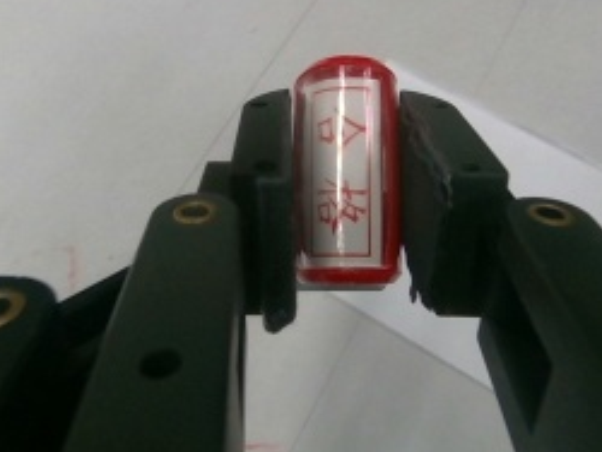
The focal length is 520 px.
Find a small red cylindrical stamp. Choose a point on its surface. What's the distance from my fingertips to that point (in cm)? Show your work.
Where the fingertips would meet: pixel (331, 162), depth ~ 10.8 cm
Small red cylindrical stamp: pixel (345, 90), depth ~ 10.7 cm
Ahead = object depth - fingertip depth = 10.7 - 10.8 = -0.1 cm
Right of the fingertips ~ 0.3 cm
Down from the fingertips ~ -1.5 cm
Straight-line distance = sqrt(ahead**2 + right**2 + down**2) = sqrt((-0.1)**2 + 0.3**2 + (-1.5)**2) = 1.5 cm
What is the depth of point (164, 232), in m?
0.075
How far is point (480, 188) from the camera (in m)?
0.082
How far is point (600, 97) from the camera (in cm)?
24.3
